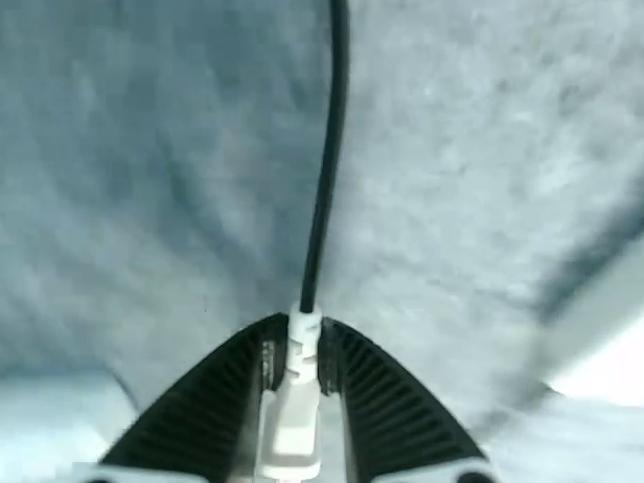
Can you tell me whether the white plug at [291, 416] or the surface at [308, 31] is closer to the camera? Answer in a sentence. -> Between the surface at [308, 31] and the white plug at [291, 416], the nearer to the camera turns out to be the surface at [308, 31].
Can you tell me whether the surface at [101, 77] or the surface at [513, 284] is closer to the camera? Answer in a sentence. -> Between the surface at [513, 284] and the surface at [101, 77], the nearer to the camera turns out to be the surface at [101, 77].
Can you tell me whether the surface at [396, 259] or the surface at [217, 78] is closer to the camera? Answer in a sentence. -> Between the surface at [217, 78] and the surface at [396, 259], the nearer to the camera turns out to be the surface at [217, 78].
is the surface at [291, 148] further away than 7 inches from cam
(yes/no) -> no
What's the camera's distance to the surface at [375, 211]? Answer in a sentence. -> From the look of it, the surface at [375, 211] is 4.4 inches from the camera.
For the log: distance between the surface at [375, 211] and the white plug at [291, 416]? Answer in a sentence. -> As the crow flies, the surface at [375, 211] to the white plug at [291, 416] is 2.2 inches.
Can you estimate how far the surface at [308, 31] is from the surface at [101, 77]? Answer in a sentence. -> The segment joining the surface at [101, 77] and the surface at [308, 31] has a length of 1.7 inches.
